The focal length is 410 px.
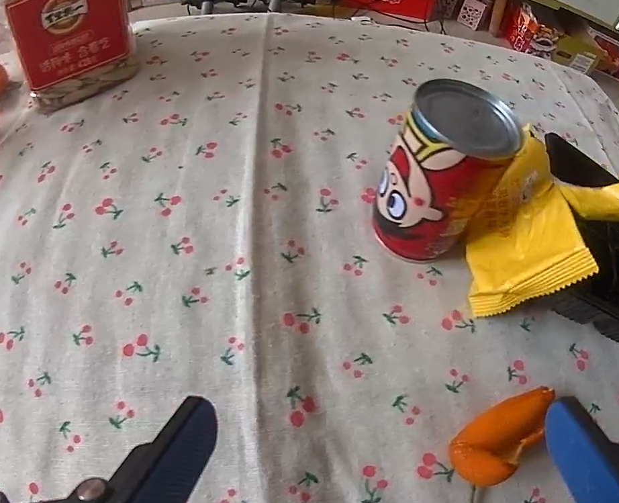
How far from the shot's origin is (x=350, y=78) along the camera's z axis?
0.30 meters

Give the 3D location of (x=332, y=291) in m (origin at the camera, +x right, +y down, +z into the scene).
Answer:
(0.011, 0.019, 0.203)

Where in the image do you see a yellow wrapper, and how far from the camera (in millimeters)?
(525,242), 179 millimeters

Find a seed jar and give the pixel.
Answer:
(62, 20)

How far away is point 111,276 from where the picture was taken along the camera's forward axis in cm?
19.3

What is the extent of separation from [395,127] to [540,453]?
0.22 meters

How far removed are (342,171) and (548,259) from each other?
0.13 meters

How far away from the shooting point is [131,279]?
19.3cm

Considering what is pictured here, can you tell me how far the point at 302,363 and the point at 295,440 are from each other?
35 mm

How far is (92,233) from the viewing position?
0.20 metres

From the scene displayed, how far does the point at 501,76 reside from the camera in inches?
13.16

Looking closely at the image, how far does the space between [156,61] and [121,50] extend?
0.04 m

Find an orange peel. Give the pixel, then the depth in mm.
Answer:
(498, 443), 149 mm

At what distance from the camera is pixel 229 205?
21.9 cm

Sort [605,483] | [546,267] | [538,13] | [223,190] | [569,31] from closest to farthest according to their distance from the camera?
[605,483]
[546,267]
[223,190]
[538,13]
[569,31]

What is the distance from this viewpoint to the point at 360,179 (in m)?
0.24

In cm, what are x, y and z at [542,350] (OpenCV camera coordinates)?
(12.4, 5.2, 19.1)

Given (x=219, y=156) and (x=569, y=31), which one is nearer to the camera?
(x=219, y=156)

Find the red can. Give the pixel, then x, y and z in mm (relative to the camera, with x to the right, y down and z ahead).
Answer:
[451,181], at (57, -29, 161)

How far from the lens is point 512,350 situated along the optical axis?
7.51 inches

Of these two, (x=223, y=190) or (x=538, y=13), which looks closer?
(x=223, y=190)
